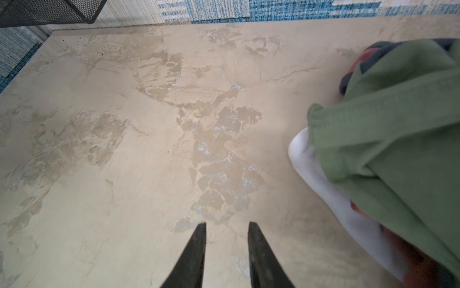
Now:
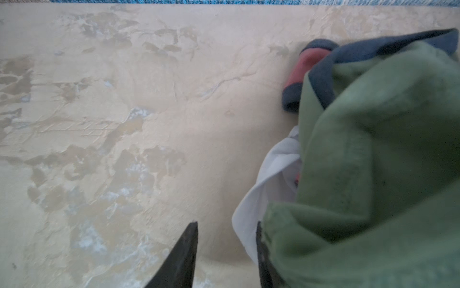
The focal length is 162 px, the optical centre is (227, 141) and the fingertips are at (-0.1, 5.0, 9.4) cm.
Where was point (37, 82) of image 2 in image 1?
[184, 66]
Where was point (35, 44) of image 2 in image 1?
[184, 47]
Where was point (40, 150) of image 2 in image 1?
[183, 101]
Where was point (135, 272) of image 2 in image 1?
[224, 169]
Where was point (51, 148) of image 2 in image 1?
[188, 100]
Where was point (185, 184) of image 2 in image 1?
[259, 130]
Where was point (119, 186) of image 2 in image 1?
[221, 124]
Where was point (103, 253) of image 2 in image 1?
[209, 156]
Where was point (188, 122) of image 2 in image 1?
[266, 95]
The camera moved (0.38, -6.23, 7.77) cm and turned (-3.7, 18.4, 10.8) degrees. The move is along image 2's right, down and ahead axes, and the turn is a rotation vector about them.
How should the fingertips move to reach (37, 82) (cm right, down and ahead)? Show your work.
In image 1: (184, 66)
Lens distortion: small
Corrected for the turn = (184, 66) rotated by (3.7, -18.4, -10.8) degrees = (99, 55)
Shift in x = 99 - 37 = 62 px
Pixels from centre = 99 - 227 = -128 px
Depth = (focal length × move right - pixels from centre × move ahead) / shift = (162 × 0.38 - (-128) × 7.77) / 62 = (61.56 - (-994.56)) / 62 = 1056.12 / 62 = 17.0 cm
Right of the camera ≈ -20.0 cm
Down from the camera ≈ -5.9 cm
From the fingertips = (right, down, depth) - fingertips = (-20.0, -5.9, 17.0) - (-0.1, 5.0, 9.4) = (-19.9, -10.9, 7.6) cm
Is that point where the fingertips would close? no
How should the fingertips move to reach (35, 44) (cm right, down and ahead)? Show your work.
In image 1: (184, 47)
Lens distortion: small
Corrected for the turn = (184, 47) rotated by (3.7, -18.4, -10.8) degrees = (94, 31)
Shift in x = 94 - 35 = 59 px
Pixels from centre = 94 - 227 = -133 px
Depth = (focal length × move right - pixels from centre × move ahead) / shift = (162 × 0.38 - (-133) × 7.77) / 59 = (61.56 - (-1033.41)) / 59 = 1094.97 / 59 = 18.6 cm
Right of the camera ≈ -22.1 cm
Down from the camera ≈ -10.5 cm
From the fingertips = (right, down, depth) - fingertips = (-22.1, -10.5, 18.6) - (-0.1, 5.0, 9.4) = (-22.0, -15.5, 9.2) cm
Is that point where the fingertips would close? no
